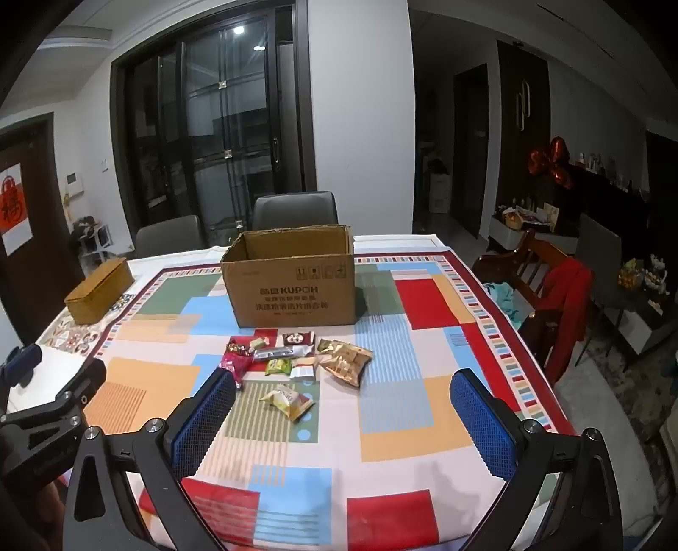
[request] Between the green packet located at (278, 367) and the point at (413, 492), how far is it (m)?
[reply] 0.272 metres
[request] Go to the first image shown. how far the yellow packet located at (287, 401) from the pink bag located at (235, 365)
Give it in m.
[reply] 0.121 metres
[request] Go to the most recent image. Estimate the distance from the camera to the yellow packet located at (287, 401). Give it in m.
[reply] 0.322 metres
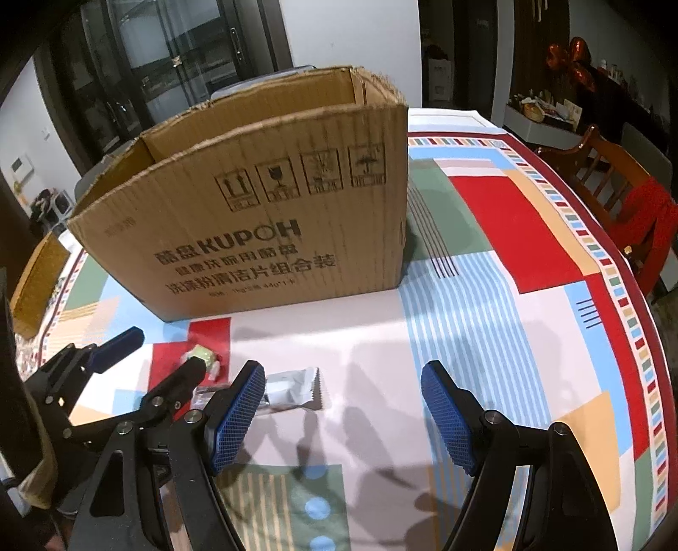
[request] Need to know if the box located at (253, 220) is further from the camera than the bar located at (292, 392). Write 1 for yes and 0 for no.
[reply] 0
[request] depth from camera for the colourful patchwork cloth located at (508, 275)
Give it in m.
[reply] 0.204 metres
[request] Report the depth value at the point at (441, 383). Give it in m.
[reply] 0.097 metres
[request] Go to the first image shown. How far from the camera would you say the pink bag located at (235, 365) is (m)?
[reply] 0.384 metres
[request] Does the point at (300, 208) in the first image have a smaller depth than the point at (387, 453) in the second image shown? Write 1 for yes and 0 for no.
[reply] 0
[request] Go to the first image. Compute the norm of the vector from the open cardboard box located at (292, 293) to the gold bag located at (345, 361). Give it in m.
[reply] 0.152 metres
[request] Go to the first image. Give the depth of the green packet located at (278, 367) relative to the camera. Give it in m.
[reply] 0.395 metres
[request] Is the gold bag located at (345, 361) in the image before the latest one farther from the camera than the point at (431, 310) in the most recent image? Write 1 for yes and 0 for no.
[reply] 1
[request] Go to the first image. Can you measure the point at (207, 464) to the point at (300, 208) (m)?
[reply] 1.017 metres
